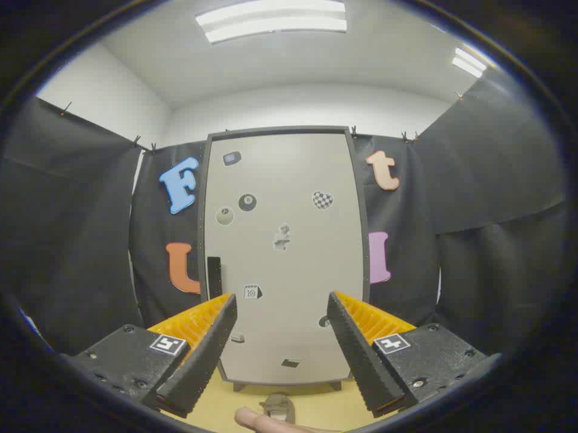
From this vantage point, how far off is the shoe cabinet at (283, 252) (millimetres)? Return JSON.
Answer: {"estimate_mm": 405}
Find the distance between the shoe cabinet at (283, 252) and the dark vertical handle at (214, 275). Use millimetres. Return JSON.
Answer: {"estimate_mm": 171}
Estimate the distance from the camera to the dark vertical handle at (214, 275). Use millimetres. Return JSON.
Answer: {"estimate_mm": 395}
